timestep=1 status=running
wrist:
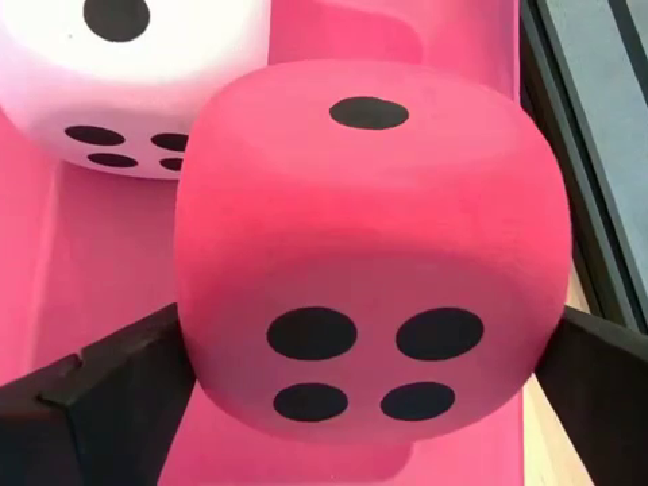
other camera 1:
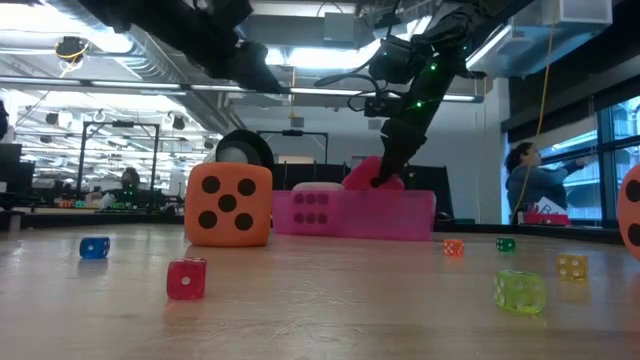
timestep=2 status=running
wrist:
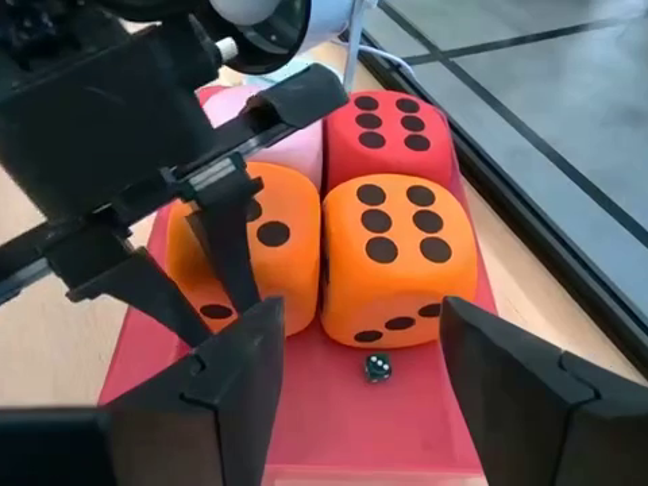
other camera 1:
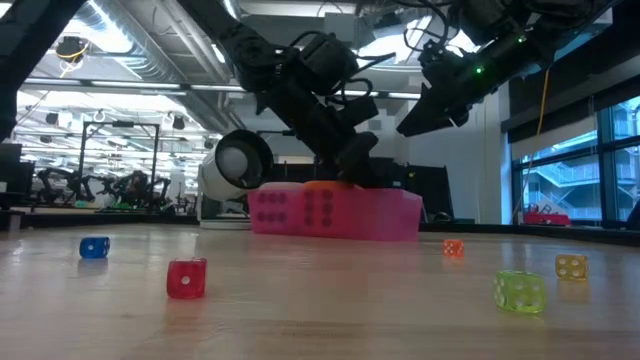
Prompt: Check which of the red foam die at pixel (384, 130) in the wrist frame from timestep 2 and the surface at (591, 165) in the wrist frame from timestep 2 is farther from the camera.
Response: surface at (591, 165) in the wrist frame from timestep 2

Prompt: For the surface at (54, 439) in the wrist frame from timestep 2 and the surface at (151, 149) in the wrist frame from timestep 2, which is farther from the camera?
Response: surface at (151, 149) in the wrist frame from timestep 2

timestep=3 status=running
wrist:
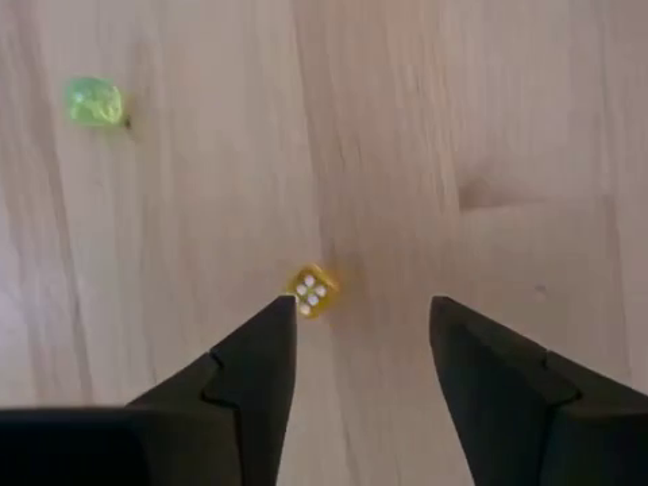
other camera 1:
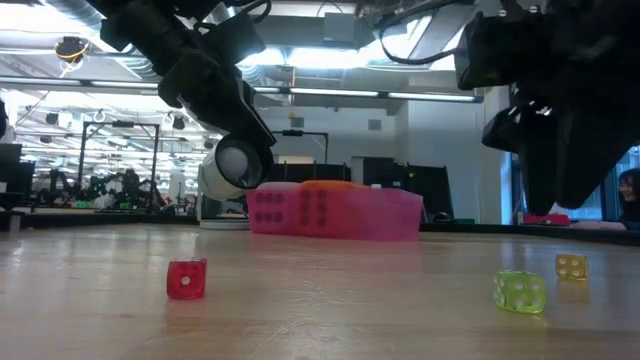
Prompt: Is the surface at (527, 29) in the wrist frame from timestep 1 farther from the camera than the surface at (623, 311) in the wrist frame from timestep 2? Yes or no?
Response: no

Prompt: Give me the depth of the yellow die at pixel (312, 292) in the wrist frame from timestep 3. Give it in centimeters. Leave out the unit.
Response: 14.9

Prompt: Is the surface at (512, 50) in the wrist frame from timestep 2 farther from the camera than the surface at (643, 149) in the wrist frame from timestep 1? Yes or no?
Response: yes

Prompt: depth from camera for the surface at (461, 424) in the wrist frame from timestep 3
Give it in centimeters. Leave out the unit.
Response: 8.9

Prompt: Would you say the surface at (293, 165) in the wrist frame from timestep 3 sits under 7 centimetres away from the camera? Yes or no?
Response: no

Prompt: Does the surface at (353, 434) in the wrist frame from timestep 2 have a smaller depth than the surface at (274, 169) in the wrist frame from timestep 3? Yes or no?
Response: no

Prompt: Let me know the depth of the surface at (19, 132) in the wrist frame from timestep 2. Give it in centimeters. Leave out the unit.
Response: 12.0

